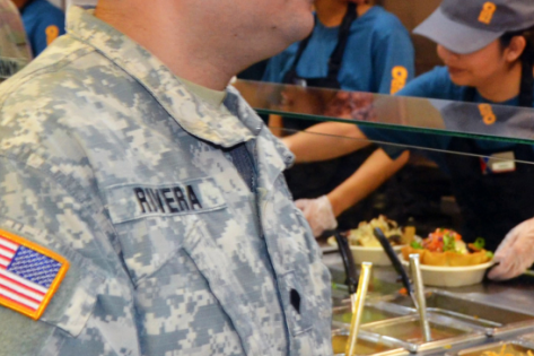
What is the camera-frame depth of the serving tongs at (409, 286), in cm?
238.7
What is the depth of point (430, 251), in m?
2.365
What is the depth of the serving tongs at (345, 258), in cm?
249.2
